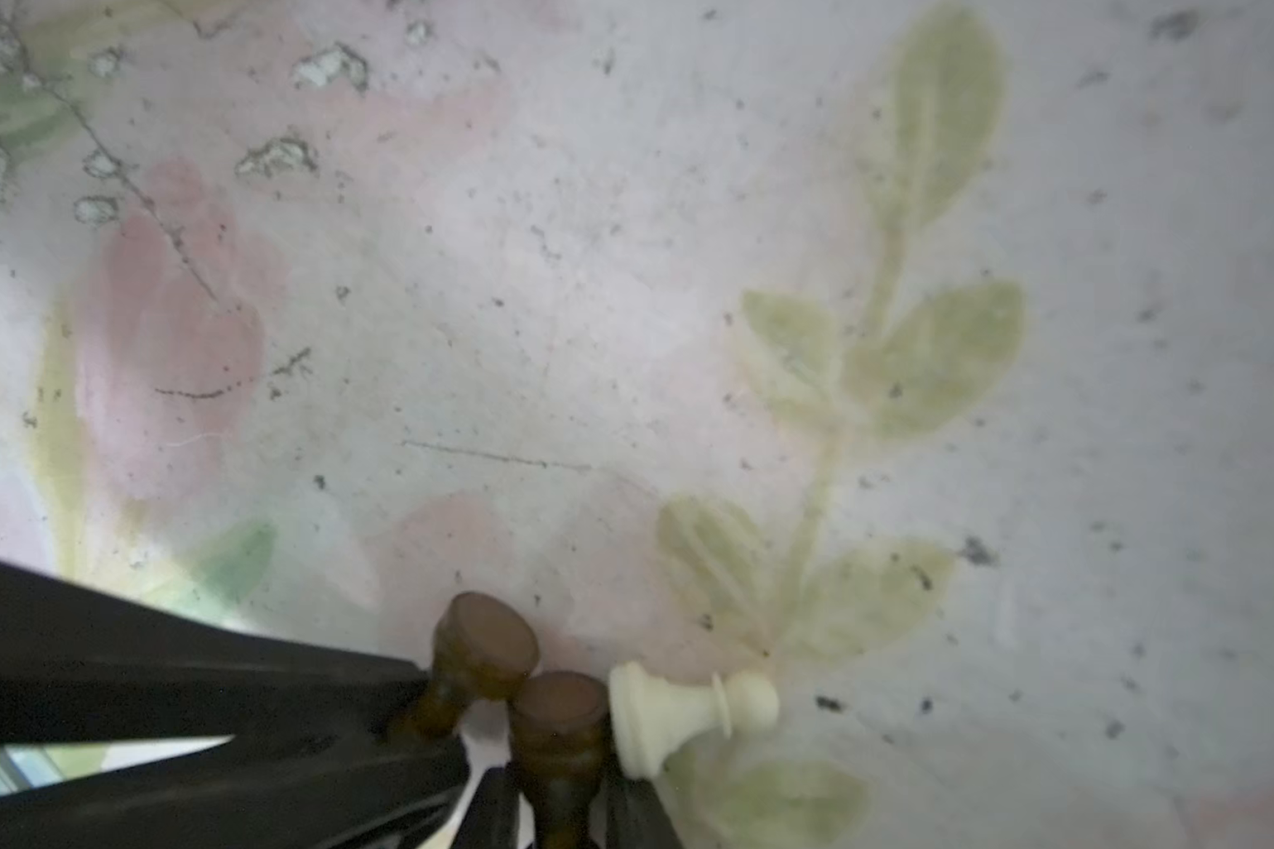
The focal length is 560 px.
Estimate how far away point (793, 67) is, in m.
0.078
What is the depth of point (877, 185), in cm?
7.6
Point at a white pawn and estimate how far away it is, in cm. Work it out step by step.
Location: (660, 710)
Edges: (612, 720), (777, 720)
Apparent span = 777 - 612 = 165 px
Real span ≈ 2.6 cm
Depth = focal length · real span / apparent span = 560 · 2.6 / 165 = 8.8 cm
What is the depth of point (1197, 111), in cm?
6.4
